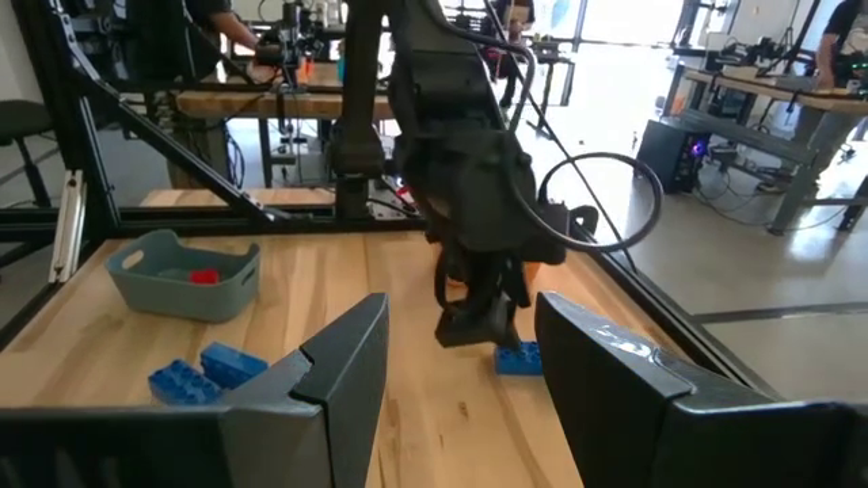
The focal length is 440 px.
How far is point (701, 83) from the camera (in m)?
3.29
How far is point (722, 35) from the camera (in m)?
3.28
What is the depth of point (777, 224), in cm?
280.3
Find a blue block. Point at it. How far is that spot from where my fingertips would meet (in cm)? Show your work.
Where the fingertips would meet: pixel (475, 316), depth ≈ 10.9 cm
Blue block: pixel (231, 366), depth ≈ 39.7 cm
Forward = object depth − fingertip depth = 39.7 − 10.9 = 28.8 cm
Right of the fingertips ≈ -19.2 cm
Down from the fingertips ≈ 9.5 cm
Straight-line distance = √(forward² + right² + down²) = √(28.8² + (-19.2)² + 9.5²) = 35.9 cm
